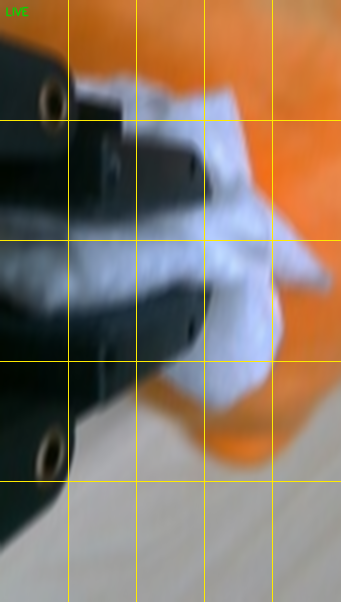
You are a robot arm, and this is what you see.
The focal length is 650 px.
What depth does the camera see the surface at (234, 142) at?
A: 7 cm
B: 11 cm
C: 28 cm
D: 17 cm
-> B
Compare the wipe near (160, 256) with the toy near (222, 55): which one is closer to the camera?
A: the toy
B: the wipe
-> B
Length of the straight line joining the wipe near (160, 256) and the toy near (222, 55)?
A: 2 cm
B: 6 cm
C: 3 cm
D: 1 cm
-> B
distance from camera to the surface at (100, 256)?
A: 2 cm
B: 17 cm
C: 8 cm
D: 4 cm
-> C
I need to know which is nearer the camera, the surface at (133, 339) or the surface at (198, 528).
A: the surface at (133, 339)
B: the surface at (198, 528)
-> A
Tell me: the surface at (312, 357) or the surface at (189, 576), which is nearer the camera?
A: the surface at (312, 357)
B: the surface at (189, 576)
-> A
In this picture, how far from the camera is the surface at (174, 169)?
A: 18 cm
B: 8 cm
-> B
